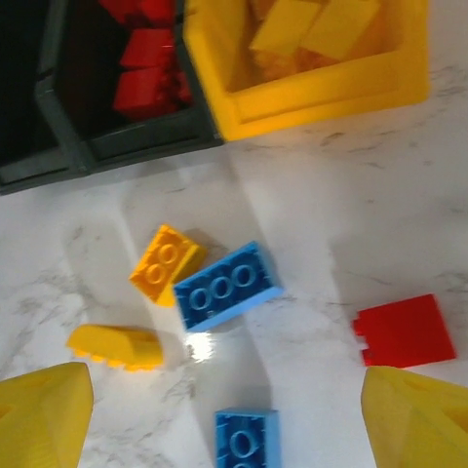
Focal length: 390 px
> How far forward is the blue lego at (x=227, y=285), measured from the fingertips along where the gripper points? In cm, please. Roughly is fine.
~13 cm
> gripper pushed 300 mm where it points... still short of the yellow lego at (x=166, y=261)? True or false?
false
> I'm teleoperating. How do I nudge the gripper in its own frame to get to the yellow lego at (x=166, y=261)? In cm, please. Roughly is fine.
left: 4 cm, then down: 5 cm, then forward: 16 cm
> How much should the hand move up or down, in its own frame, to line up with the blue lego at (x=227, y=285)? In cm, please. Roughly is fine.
down: 5 cm
